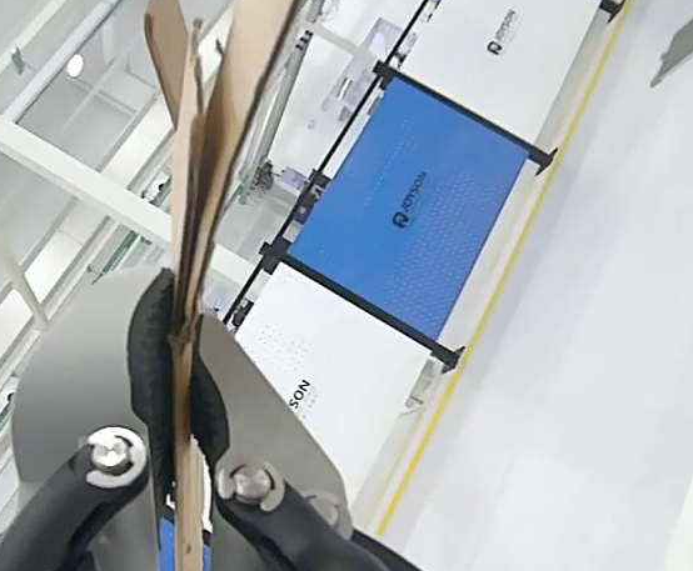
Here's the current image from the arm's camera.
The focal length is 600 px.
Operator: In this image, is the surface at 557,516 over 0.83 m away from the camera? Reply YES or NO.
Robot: YES
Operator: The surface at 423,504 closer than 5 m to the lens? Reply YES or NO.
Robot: YES
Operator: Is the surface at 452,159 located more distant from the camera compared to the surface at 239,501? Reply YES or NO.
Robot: YES
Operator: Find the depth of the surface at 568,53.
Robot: approx. 4.21 m
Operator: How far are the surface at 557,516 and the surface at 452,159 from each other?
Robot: approx. 2.38 m
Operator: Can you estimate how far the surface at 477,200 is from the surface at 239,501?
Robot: approx. 3.76 m
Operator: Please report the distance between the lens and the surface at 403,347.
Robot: approx. 3.33 m
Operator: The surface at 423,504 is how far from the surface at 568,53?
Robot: approx. 3.02 m
